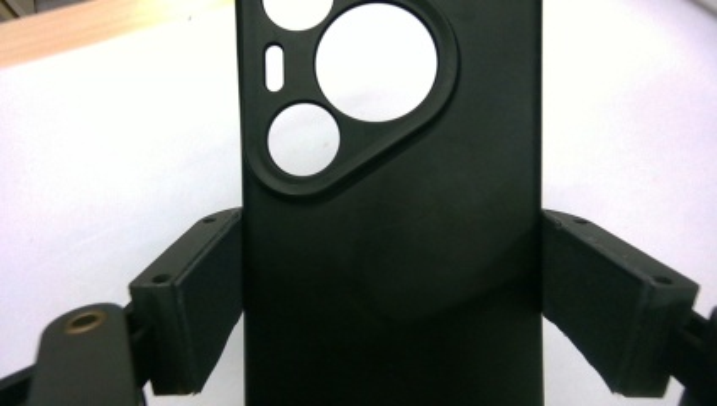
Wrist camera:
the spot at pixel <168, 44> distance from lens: 0.27 m
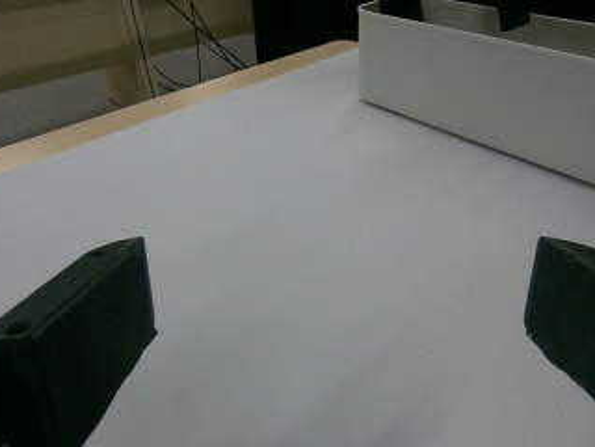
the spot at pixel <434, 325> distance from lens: 0.23 m
